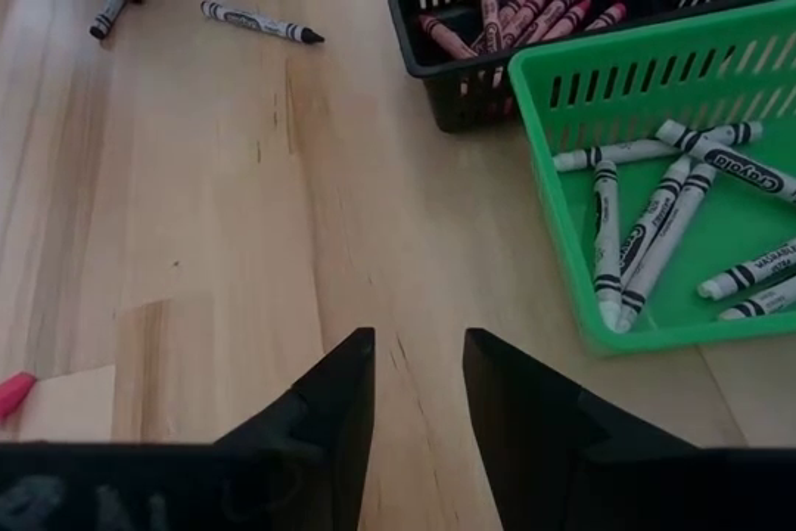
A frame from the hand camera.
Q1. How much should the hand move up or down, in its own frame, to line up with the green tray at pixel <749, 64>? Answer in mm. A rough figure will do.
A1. In the end effector frame, the vertical misalignment between the approach axis and the green tray is 67 millimeters up.

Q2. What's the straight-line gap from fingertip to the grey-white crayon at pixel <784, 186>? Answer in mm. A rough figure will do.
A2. Straight-line range from the fingertips to the grey-white crayon at pixel <784, 186>: 170 millimeters.

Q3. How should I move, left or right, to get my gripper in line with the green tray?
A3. To line up with the green tray, the gripper must shift right.

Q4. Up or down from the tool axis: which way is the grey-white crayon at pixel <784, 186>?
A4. In the gripper's own frame, the vertical direction toward the grey-white crayon at pixel <784, 186> is up.

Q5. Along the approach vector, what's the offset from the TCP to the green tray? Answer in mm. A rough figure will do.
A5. For the fingertips to be even with the green tray, the arm must advance 99 millimeters.

